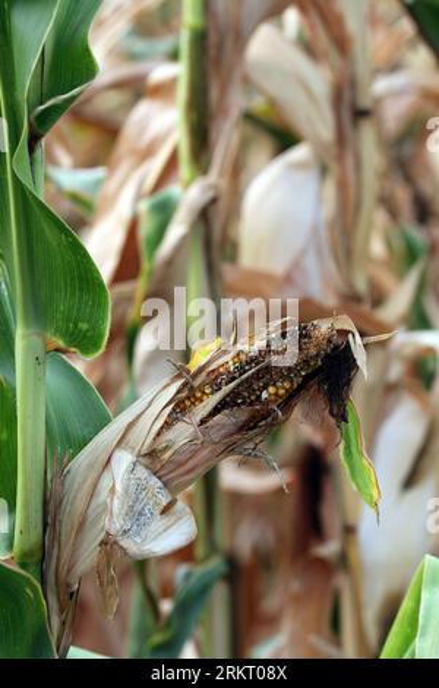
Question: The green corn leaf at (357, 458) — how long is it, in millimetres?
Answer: It measures roughly 69 mm.

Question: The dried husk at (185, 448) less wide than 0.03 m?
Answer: Nope

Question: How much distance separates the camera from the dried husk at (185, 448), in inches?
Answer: Maybe 41.8 in.

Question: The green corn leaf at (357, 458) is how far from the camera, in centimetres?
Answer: 107.6 cm.

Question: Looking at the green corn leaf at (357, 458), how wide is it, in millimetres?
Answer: Best guess: 15 mm.

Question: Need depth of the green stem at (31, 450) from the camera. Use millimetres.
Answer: It's about 1049 mm away.

